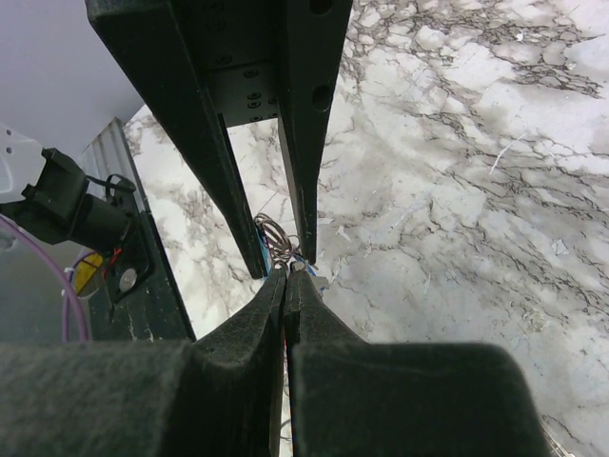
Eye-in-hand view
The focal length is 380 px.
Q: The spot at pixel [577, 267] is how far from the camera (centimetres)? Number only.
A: 22.7
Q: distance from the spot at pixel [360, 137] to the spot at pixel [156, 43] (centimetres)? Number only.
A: 27.6
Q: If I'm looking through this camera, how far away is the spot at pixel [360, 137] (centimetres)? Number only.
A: 36.0
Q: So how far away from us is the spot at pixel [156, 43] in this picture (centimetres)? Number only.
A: 10.3
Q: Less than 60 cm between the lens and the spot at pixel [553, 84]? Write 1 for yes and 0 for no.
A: 1
